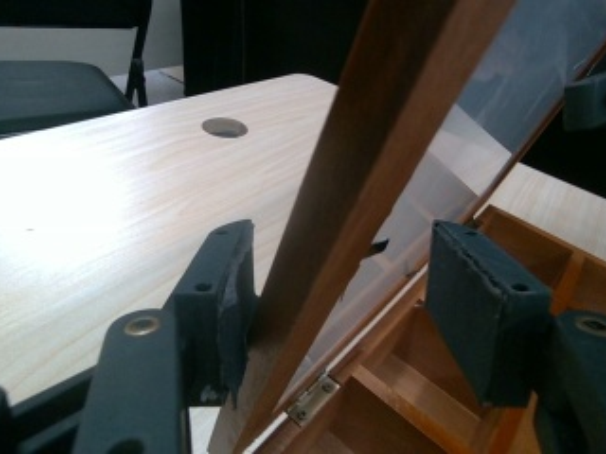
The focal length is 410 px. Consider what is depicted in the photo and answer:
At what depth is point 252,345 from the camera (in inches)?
3.39

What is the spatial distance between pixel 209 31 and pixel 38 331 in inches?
50.62

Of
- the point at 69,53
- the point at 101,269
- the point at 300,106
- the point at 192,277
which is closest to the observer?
the point at 192,277

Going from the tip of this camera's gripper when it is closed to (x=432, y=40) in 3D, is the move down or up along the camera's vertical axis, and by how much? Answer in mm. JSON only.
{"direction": "up", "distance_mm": 25}

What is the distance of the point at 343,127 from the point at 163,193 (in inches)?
11.95

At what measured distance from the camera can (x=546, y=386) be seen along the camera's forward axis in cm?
6.5

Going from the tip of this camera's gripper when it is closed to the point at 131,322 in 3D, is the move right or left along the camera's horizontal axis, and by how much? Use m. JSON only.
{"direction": "left", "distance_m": 0.038}

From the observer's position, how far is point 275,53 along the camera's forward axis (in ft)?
4.320

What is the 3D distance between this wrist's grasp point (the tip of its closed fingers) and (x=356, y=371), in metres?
0.083

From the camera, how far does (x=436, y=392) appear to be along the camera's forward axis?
0.244 meters

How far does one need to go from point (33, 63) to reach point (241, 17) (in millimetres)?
612

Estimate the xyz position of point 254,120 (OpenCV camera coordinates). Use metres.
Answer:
(-0.056, -0.124, 0.475)

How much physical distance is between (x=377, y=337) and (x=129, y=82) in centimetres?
98.5

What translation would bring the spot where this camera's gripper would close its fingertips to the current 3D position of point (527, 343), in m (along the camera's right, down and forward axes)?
(0.028, 0.013, -0.044)

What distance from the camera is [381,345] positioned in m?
0.197

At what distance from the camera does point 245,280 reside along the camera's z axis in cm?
8.9

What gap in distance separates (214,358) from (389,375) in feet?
0.654

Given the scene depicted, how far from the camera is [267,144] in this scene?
0.431 meters

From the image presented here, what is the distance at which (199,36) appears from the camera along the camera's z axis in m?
1.300

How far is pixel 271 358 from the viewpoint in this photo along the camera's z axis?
80mm

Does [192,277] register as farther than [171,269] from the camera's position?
No

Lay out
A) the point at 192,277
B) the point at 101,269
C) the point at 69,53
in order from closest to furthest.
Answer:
the point at 192,277 < the point at 101,269 < the point at 69,53

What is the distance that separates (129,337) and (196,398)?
21 millimetres

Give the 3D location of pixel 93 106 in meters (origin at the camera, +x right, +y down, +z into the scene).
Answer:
(-0.465, -0.267, 0.901)

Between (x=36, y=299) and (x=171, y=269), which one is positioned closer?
(x=36, y=299)

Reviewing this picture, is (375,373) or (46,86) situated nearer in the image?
(375,373)

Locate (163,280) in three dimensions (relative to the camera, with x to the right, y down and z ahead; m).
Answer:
(-0.088, 0.034, 0.259)
